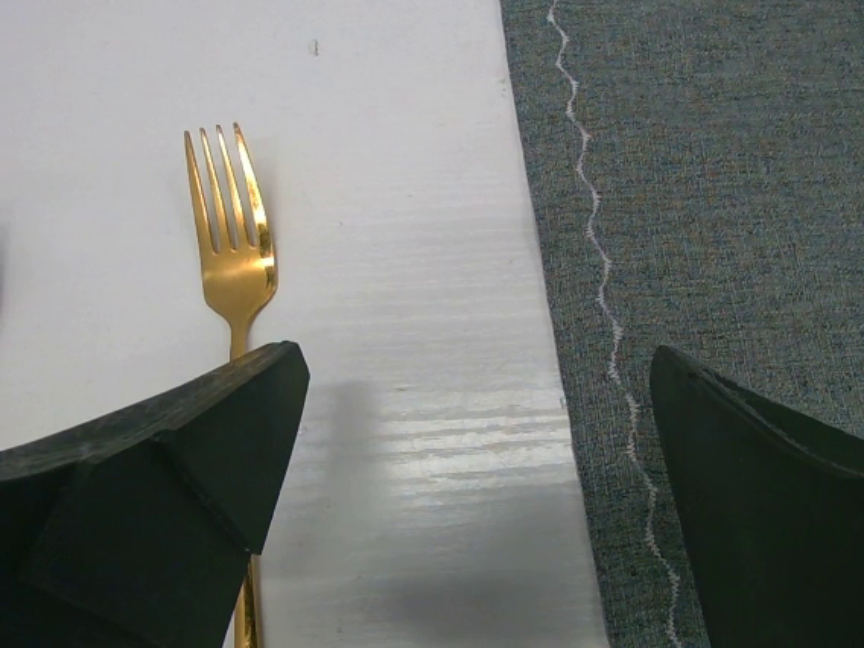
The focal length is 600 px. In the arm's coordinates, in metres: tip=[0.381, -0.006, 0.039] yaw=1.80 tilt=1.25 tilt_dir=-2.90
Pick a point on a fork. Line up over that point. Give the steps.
Fork: at (233, 230)
Where the gripper would land: (482, 380)
Gap right in the picture ~ -0.082 m
Gap up in the picture ~ 0.048 m
Picture right, in the arm's axes = (cos(yaw), sin(yaw)) = (cos(1.80), sin(1.80)) = (-0.227, 0.974)
Picture up, in the arm's axes = (-sin(yaw), cos(yaw)) = (-0.974, -0.227)
Move = gap right * picture right + gap up * picture up = -0.082 * (-0.227, 0.974) + 0.048 * (-0.974, -0.227) = (-0.028, -0.091) m
New position = tip + move = (0.381, -0.006) + (-0.028, -0.091) = (0.353, -0.097) m
Distance to move = sqrt((-0.028)**2 + (-0.091)**2) = 0.095 m
Already lined up (within 0.02 m)? 0.095 >= 0.02, so no
